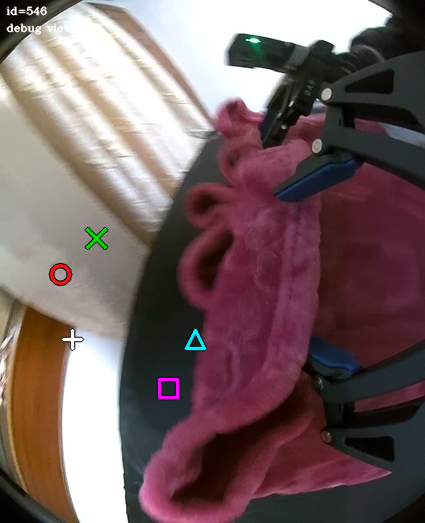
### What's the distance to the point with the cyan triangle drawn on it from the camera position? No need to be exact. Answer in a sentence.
I'd say 0.21 metres.

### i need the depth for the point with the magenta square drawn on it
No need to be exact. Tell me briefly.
About 0.18 metres.

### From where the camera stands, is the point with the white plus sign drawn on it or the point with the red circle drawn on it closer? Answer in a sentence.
The point with the red circle drawn on it, it seems.

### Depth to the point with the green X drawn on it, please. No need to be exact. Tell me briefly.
0.24 metres, roughly.

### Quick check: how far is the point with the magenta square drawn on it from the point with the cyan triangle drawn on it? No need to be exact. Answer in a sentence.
My estimate is 0.07 metres.

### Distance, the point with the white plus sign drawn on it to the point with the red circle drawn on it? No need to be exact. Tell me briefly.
0.17 metres

